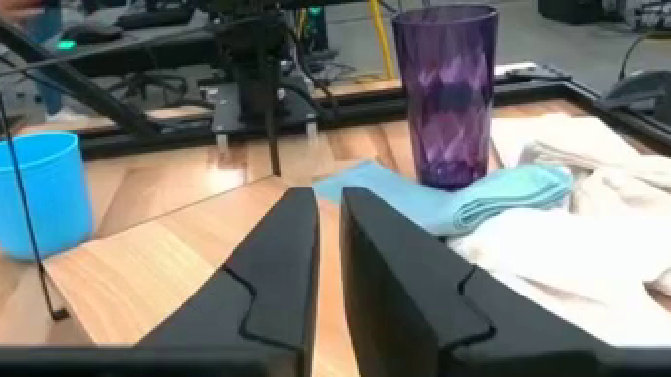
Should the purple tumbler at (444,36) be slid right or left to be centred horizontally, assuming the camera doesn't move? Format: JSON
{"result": "left"}

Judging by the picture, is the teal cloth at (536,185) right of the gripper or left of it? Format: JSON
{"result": "right"}

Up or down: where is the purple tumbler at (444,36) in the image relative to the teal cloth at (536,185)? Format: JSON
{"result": "up"}

